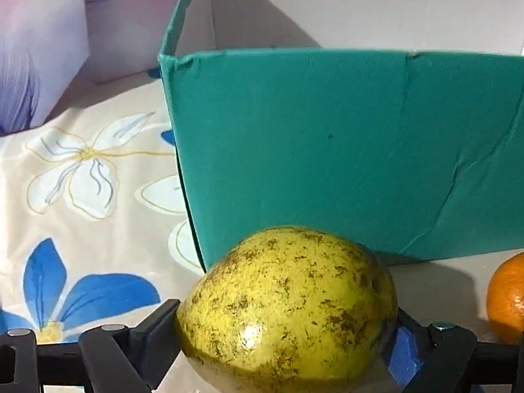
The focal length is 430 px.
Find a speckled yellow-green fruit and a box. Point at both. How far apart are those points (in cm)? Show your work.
Speckled yellow-green fruit: at (291, 318), depth: about 10.1 cm
Box: at (410, 103), depth: about 13.4 cm
Difference in the image plane: about 7.3 cm
Depth difference = 13.4 - 10.1 = 3.3 cm
Straight-line distance = sqrt(difference in the image plane^2 + depth difference^2) = sqrt(7.3^2 + 3.3^2) = 8.0 cm
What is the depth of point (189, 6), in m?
0.20
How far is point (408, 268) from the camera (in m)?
0.20
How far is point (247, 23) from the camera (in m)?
0.31
